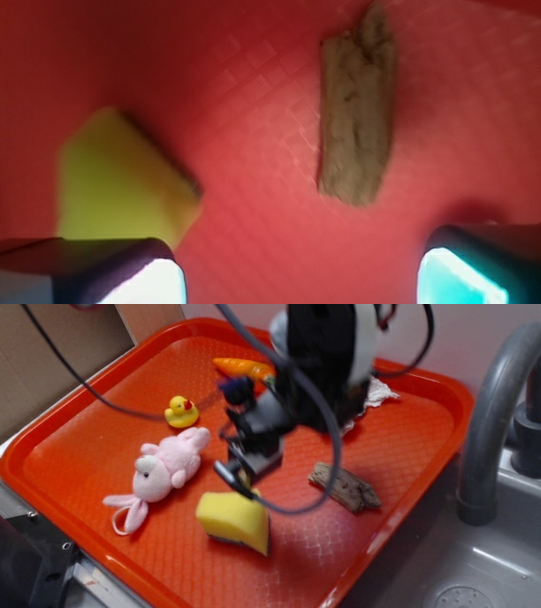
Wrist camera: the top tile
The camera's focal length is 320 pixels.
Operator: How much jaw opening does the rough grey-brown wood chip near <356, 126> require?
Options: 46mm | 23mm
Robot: 23mm
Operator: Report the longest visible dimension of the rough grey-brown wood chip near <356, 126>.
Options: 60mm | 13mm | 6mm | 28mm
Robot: 60mm
